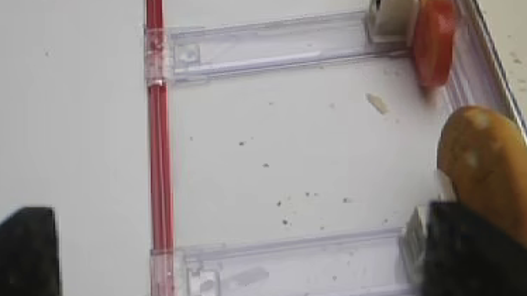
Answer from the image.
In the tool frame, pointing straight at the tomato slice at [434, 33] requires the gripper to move down.
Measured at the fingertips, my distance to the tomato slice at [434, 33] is 0.251 m.
